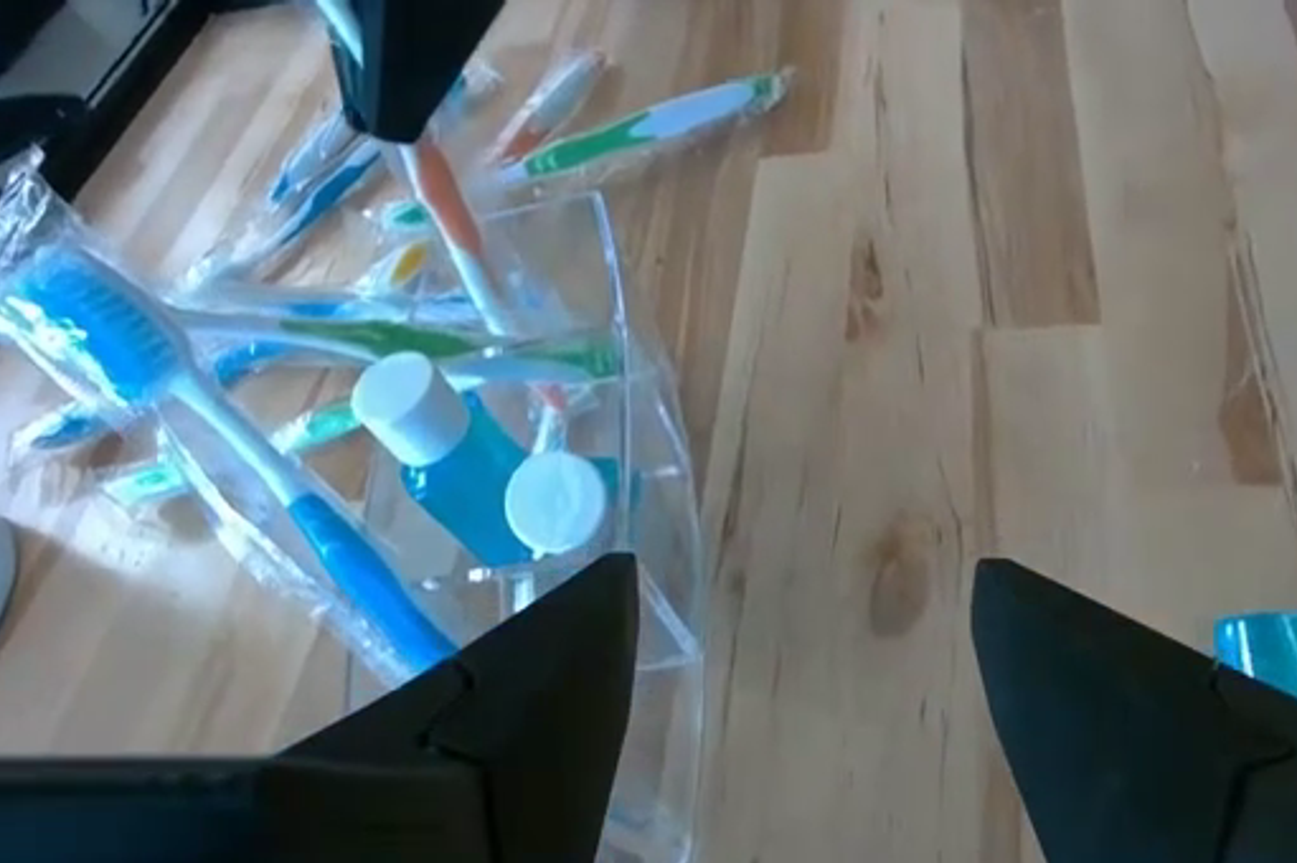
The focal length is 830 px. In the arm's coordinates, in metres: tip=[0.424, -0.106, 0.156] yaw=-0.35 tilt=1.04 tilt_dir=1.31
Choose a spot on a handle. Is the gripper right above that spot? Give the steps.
Handle: at (351, 559)
Going straight down, the gripper lands at: (849, 861)
Gap right in the picture ≈ -0.106 m
Gap up in the picture ≈ 0.046 m
Picture right, in the arm's axes = (cos(yaw), sin(yaw)) = (cos(-0.35), sin(-0.35)) = (0.939, -0.343)
Picture up, in the arm's axes = (-sin(yaw), cos(yaw)) = (0.343, 0.939)
Move = gap right × picture right + gap up × picture up = -0.106 × (0.939, -0.343) + 0.046 × (0.343, 0.939) = (-0.084, 0.080) m
Goal = tip + move = (0.424, -0.106) + (-0.084, 0.080) = (0.340, -0.026) m
Length of the move = √((-0.084)² + 0.080²) = 0.116 m
Lined up (within 0.02 m)? 0.116 ≥ 0.02, so no
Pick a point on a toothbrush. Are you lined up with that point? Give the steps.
Toothbrush: at (92, 313)
Going straight down, the gripper lands at: (849, 861)
Gap right in the picture ≈ -0.130 m
Gap up in the picture ≈ 0.064 m
Picture right, in the arm's axes = (cos(yaw), sin(yaw)) = (cos(-0.35), sin(-0.35)) = (0.939, -0.343)
Picture up, in the arm's axes = (-sin(yaw), cos(yaw)) = (0.343, 0.939)
Move = gap right × picture right + gap up × picture up = -0.130 × (0.939, -0.343) + 0.064 × (0.343, 0.939) = (-0.100, 0.105) m
Goal = tip + move = (0.424, -0.106) + (-0.100, 0.105) = (0.324, -0.001) m
Length of the move = √((-0.100)² + 0.105²) = 0.145 m
Lined up (within 0.02 m)? 0.145 ≥ 0.02, so no
